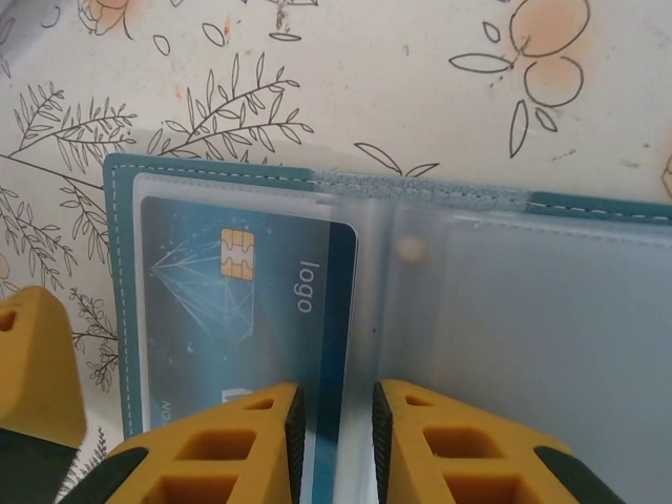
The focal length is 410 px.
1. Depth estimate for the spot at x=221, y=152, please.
0.102 m
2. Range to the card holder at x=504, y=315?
0.082 m
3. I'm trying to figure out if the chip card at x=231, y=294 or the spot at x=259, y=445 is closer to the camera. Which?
the spot at x=259, y=445
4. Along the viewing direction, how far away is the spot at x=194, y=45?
0.099 m
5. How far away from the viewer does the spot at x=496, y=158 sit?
0.080 m
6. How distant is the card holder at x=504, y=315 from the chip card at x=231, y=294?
0.060 m
